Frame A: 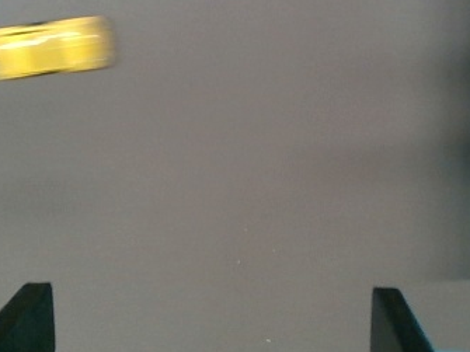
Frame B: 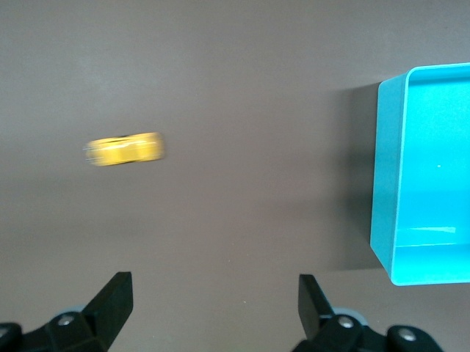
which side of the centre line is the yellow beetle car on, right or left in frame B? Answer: left
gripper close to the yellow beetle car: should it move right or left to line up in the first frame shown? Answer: left
